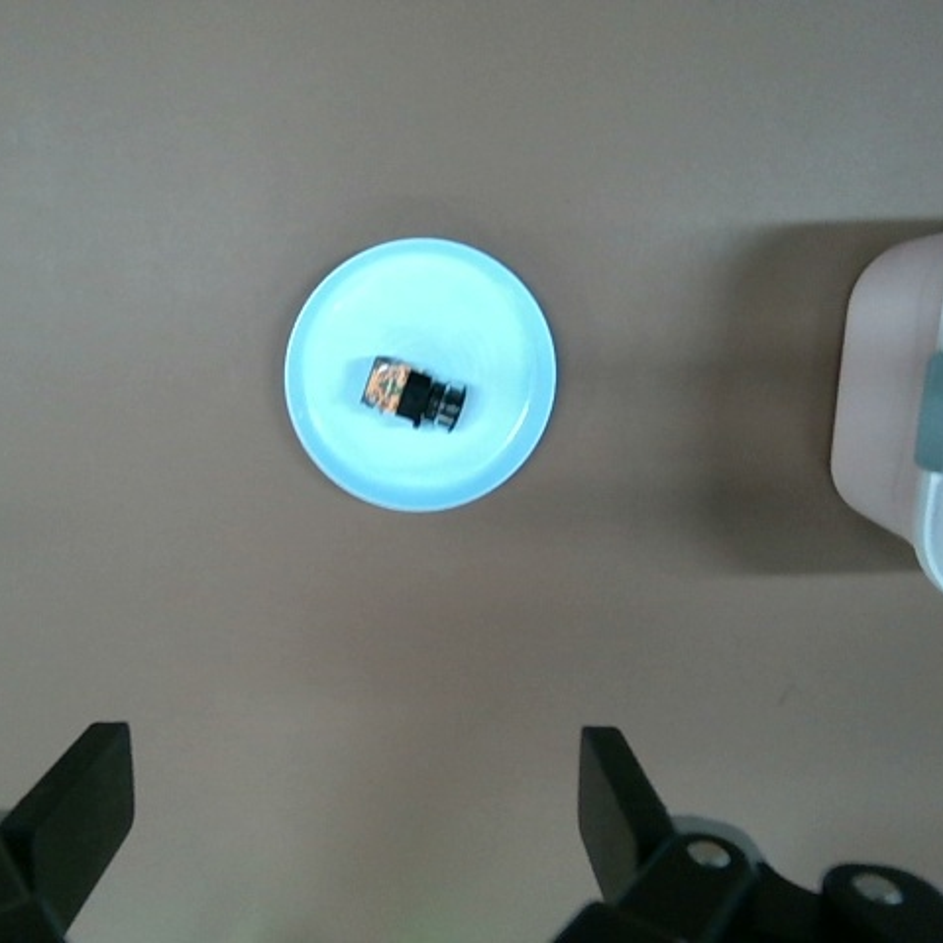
Input: Pulling the white plastic box at (932, 391) toward the side edge of the photo it's farthest from: right or left?
Output: left
Input: Should a rope on the white plastic box at (932, 391) be pulled leftwards to centre it in the frame?
Output: yes
